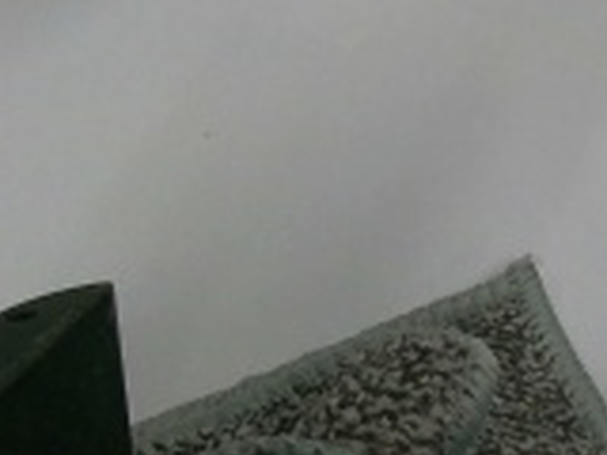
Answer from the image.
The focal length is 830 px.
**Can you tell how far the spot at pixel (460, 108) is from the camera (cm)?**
about 17.6cm

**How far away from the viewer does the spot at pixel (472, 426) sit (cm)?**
about 8.9cm

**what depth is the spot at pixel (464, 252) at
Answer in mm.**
about 160mm

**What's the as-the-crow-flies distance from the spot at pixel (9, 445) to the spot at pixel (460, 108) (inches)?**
about 4.9in

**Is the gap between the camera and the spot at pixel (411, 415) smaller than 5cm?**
no

